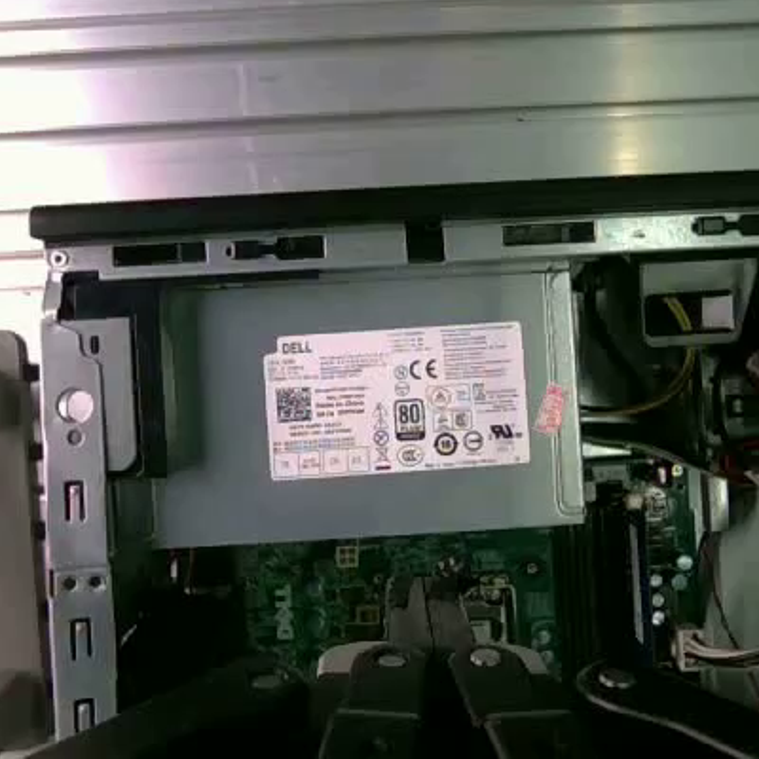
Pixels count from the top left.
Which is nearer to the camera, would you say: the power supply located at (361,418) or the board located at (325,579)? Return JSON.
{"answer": "power supply"}
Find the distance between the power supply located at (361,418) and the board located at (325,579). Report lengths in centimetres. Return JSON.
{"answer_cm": 17.0}
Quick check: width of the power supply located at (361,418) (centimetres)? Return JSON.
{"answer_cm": 7.7}
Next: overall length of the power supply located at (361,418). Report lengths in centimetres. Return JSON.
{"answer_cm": 11.5}
